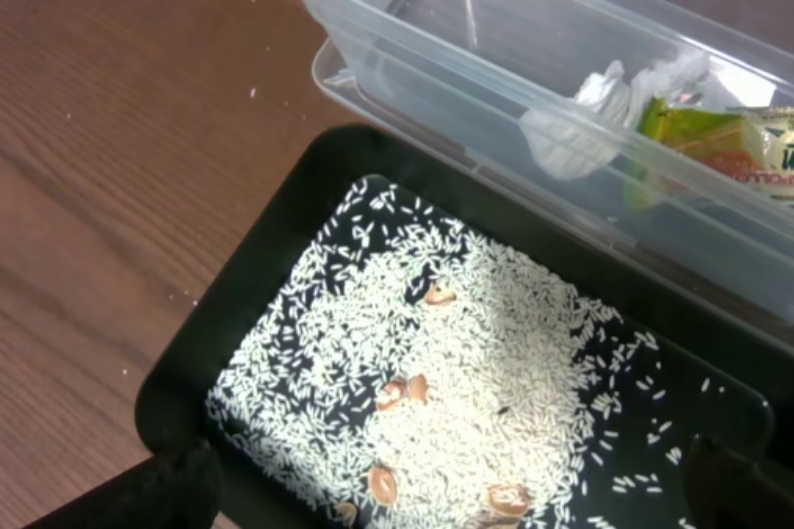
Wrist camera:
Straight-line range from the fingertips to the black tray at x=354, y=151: 212mm.
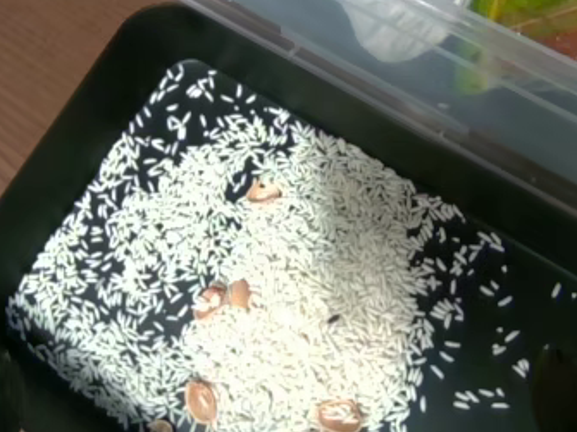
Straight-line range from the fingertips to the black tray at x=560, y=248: 187mm.
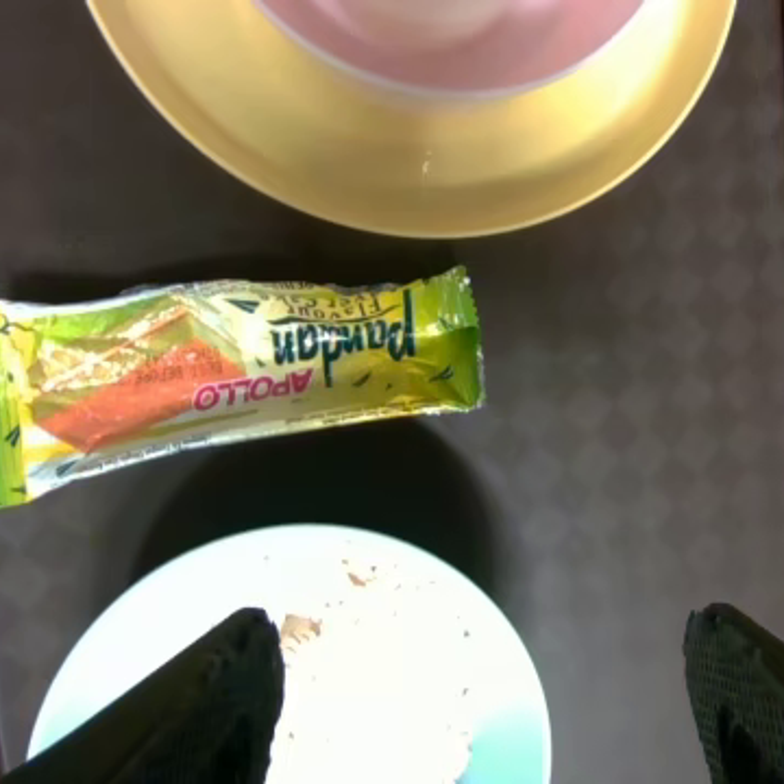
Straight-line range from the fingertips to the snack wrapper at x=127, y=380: 138mm.
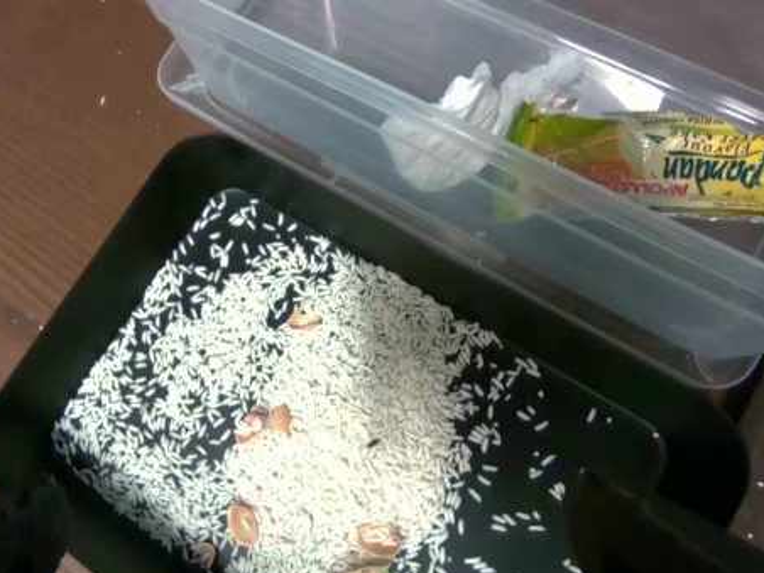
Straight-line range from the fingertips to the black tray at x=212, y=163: 210mm.
